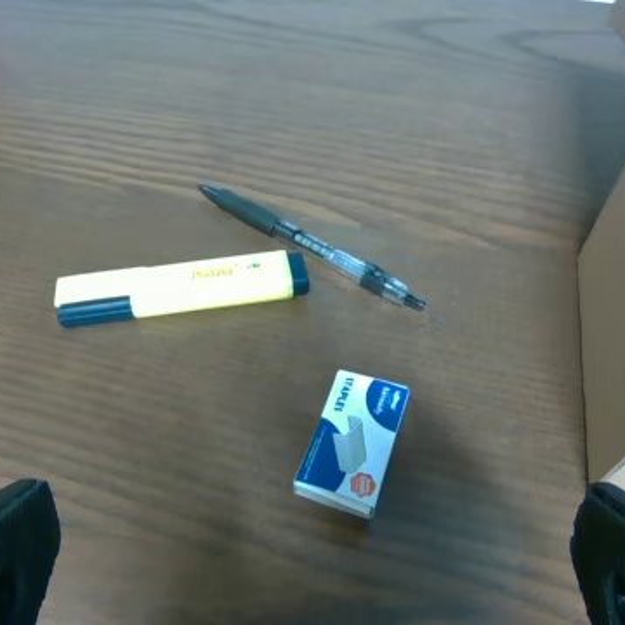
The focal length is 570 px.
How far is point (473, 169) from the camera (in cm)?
34.5
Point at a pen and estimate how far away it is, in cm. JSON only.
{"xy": [370, 276], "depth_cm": 27.9}
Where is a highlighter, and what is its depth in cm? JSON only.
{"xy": [235, 280], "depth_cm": 26.6}
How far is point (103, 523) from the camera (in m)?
0.208
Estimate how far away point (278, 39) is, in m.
0.444
